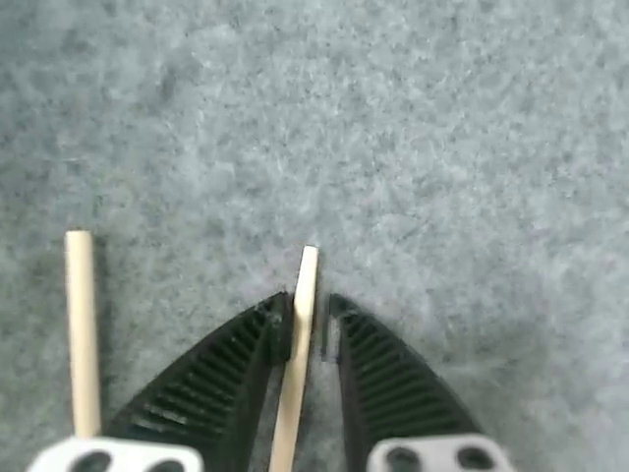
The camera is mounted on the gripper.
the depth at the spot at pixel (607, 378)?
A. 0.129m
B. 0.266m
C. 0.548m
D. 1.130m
A. 0.129m
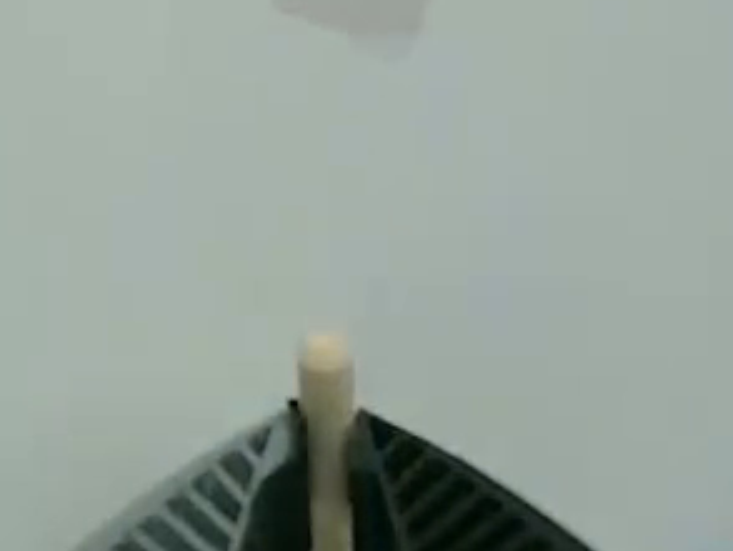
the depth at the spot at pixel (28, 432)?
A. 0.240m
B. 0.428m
B. 0.428m
